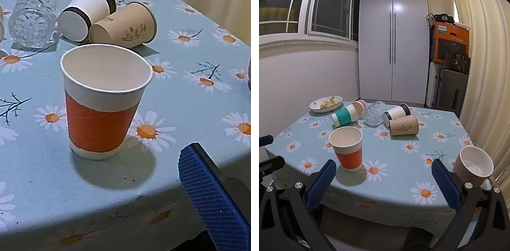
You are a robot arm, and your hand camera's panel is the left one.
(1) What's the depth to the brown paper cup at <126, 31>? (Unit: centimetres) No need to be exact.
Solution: The camera is 40 cm from the brown paper cup at <126, 31>.
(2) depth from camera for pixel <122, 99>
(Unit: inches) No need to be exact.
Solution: It's roughly 9 in from the lens.
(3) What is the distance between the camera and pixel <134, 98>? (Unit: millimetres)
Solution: 236 mm.
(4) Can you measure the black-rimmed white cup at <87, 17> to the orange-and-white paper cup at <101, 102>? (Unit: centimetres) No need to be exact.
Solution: 24 cm or so.
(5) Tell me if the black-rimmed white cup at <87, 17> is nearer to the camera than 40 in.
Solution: yes
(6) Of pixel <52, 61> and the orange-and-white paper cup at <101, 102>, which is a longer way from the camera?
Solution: Pixel <52, 61>, it's more distant.
